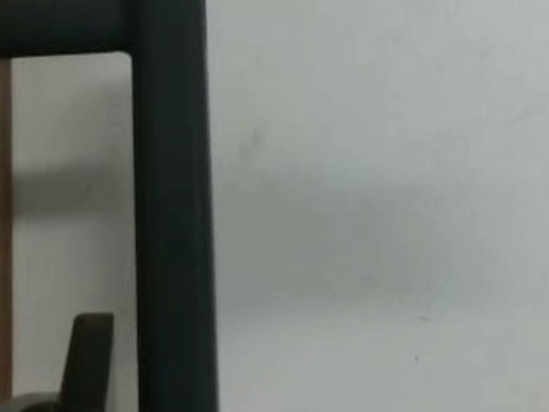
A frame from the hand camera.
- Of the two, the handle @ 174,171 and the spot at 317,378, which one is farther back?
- The spot at 317,378.
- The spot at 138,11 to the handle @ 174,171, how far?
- 1.3 inches or so.
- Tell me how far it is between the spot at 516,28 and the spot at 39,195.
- ~5.1 inches
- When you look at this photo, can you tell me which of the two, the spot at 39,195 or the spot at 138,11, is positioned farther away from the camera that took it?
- The spot at 39,195 is the more distant one.
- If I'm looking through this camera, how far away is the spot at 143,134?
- 7.9 inches from the camera.
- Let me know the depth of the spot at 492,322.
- Roughly 10.3 inches from the viewpoint.
